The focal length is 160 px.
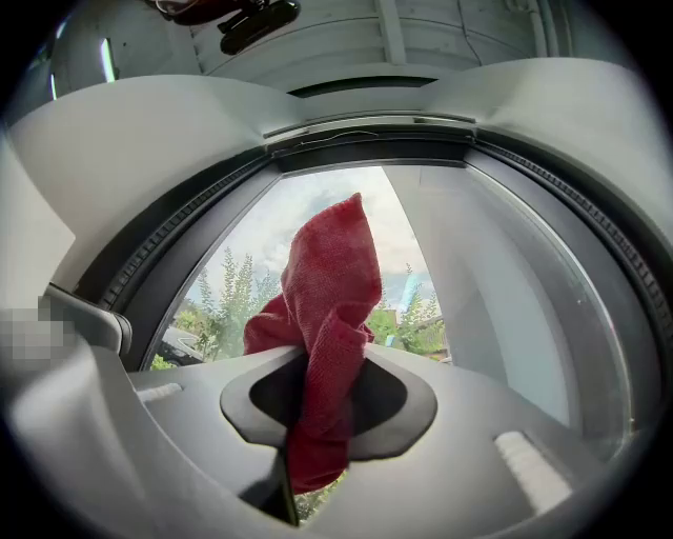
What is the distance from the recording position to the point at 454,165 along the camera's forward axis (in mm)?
435

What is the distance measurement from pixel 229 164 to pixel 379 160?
1.472 ft

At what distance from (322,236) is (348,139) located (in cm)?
46.9

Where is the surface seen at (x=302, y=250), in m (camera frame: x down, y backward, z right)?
(-0.010, -0.095, -0.020)

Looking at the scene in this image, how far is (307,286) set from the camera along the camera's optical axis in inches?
3.54

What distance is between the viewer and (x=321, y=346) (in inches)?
2.79

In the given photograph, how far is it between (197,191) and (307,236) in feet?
1.000

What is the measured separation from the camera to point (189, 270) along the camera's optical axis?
0.696 feet

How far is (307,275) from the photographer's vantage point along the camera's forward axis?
91 mm

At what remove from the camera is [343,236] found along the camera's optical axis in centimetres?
8.9

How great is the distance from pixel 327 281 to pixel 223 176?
377 mm

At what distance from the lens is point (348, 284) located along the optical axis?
86mm

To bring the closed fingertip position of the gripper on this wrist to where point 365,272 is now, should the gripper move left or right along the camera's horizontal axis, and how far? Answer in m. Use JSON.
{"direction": "right", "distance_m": 0.024}

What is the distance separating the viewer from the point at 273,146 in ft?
1.452

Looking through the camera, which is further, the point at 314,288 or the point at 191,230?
the point at 191,230

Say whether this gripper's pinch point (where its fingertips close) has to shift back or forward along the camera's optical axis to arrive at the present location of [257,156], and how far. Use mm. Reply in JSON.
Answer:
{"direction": "forward", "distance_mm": 292}

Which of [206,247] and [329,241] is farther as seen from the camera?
[206,247]

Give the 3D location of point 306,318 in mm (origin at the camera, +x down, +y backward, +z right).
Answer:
(29, -87, -17)

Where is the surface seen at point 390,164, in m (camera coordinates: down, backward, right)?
(-0.357, -0.485, 0.191)

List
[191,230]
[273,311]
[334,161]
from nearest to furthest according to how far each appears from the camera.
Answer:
[273,311], [191,230], [334,161]

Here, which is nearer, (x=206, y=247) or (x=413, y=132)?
(x=206, y=247)

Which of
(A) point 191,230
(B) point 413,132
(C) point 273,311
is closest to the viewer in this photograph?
(C) point 273,311

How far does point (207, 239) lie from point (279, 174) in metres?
0.372

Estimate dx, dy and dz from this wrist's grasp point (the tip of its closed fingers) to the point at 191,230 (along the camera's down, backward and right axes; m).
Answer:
(-0.116, -0.107, -0.239)

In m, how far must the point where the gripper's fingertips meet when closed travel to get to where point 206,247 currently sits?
0.285

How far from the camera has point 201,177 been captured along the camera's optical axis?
24.4cm
